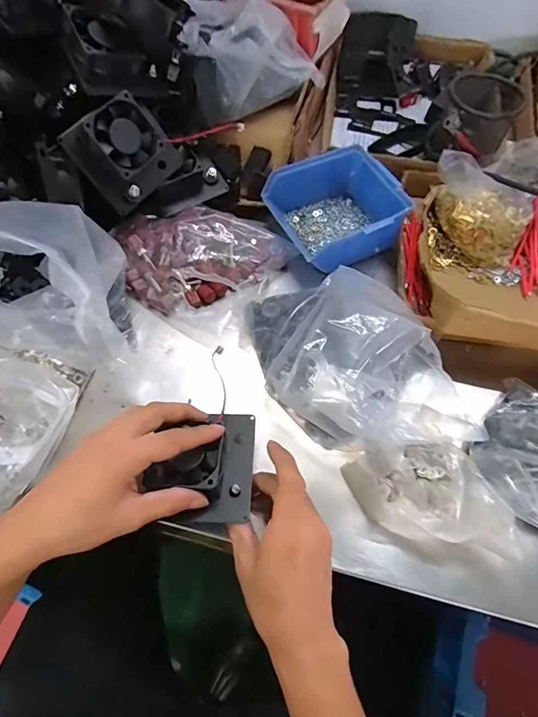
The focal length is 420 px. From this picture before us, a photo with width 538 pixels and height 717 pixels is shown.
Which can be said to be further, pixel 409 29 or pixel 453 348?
pixel 409 29

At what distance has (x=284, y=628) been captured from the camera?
0.273 meters

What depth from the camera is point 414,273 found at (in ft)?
1.580

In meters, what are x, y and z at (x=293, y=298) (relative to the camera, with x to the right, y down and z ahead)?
(0.025, -0.063, 0.450)

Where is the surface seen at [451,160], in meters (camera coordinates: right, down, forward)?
(0.217, -0.234, 0.508)

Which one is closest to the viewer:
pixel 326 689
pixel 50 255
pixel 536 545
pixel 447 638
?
pixel 326 689

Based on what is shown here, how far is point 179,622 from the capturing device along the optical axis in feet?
3.255

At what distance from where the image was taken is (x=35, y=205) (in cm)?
36.4

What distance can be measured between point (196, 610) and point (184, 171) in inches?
38.07

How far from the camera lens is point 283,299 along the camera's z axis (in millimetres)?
454

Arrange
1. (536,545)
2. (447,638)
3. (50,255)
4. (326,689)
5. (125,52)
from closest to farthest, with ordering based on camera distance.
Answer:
(326,689)
(50,255)
(536,545)
(125,52)
(447,638)

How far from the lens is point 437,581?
1.134 ft

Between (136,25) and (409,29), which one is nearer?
(136,25)

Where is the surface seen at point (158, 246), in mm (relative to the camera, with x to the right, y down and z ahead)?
(-126, -126, 479)

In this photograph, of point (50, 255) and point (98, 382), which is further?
point (98, 382)

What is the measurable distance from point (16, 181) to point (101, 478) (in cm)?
34.9

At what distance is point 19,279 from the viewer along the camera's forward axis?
459 millimetres

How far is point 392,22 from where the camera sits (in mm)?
657

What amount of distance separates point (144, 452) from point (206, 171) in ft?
1.160

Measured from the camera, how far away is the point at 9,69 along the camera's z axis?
0.407m

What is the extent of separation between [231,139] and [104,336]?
12.37 inches

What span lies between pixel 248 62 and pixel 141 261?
24.8 cm

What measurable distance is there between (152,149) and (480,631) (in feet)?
2.121
